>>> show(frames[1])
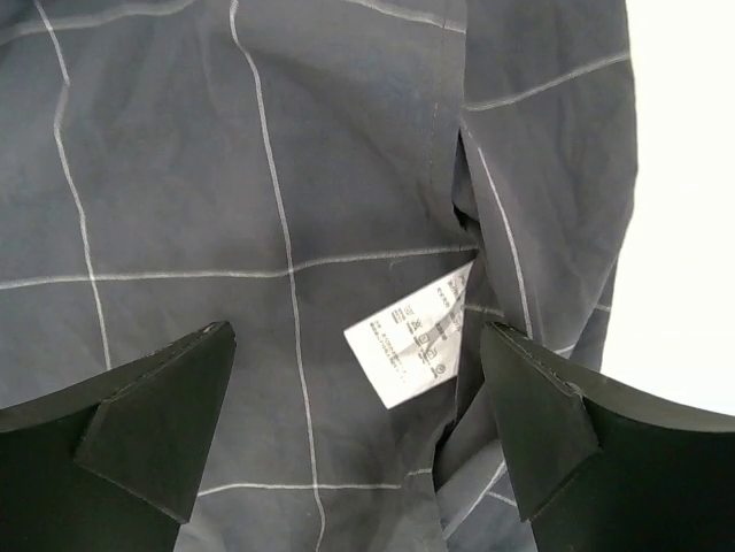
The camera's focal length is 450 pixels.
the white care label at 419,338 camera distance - 7 inches.
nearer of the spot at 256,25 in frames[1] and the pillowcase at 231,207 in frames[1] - The spot at 256,25 in frames[1].
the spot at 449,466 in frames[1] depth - 6 inches.
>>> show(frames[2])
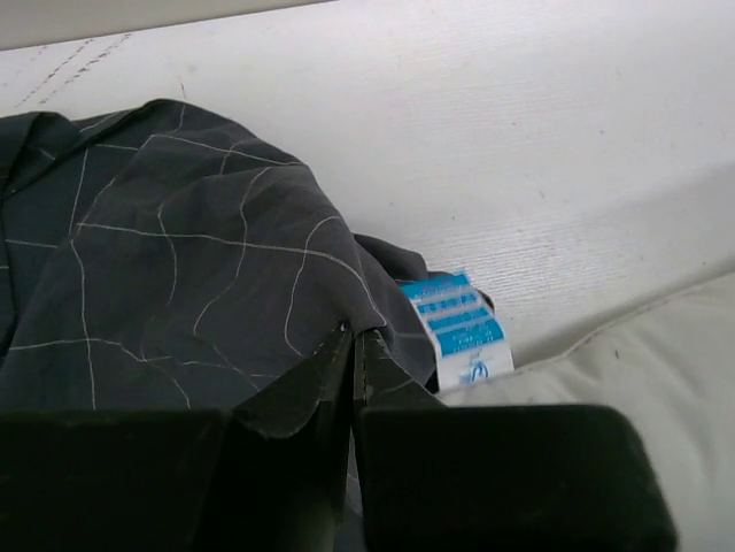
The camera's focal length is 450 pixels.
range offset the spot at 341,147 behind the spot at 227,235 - 3 inches.
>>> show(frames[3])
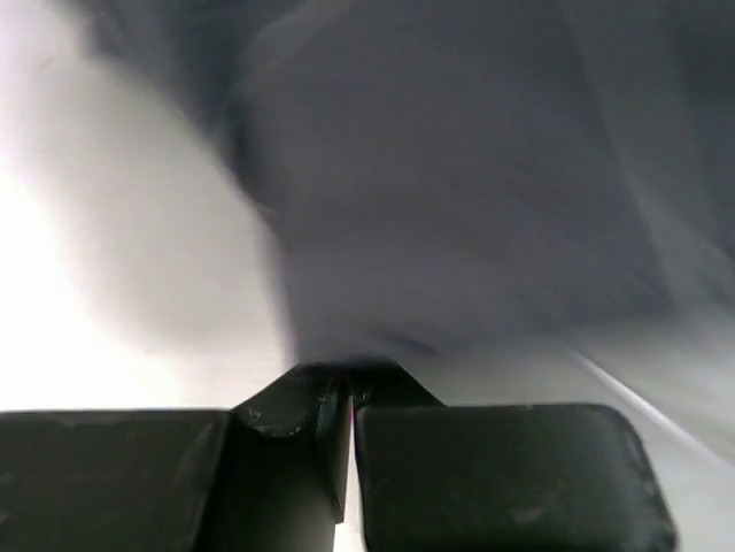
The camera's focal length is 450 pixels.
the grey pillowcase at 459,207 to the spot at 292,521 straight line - 9 inches.
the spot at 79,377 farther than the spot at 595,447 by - 8 inches.
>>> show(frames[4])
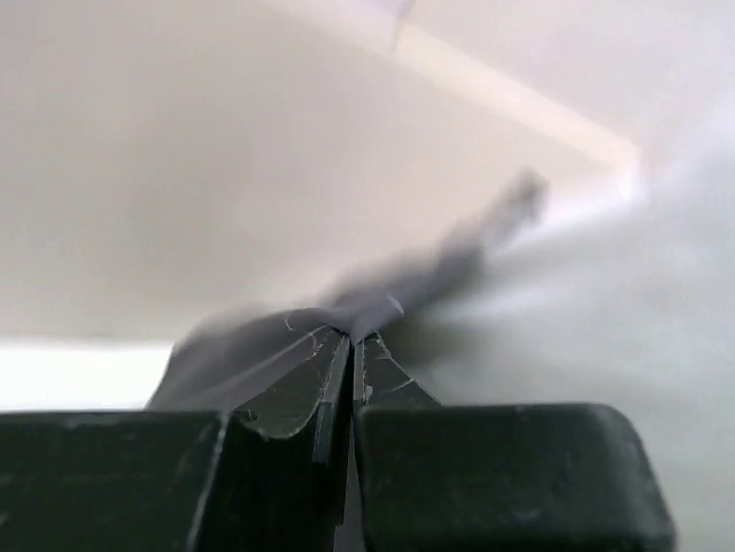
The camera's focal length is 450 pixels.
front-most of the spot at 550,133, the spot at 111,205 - The spot at 111,205.
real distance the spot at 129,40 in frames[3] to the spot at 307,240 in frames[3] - 6 inches.
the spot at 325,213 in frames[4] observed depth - 25 inches.
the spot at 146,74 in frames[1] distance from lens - 6 inches.
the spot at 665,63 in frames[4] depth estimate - 27 inches.
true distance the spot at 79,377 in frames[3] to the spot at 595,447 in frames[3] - 11 inches.
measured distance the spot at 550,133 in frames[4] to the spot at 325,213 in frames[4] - 15 inches.
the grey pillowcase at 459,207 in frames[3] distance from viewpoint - 10 inches.
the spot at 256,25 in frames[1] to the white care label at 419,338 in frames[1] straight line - 5 inches.
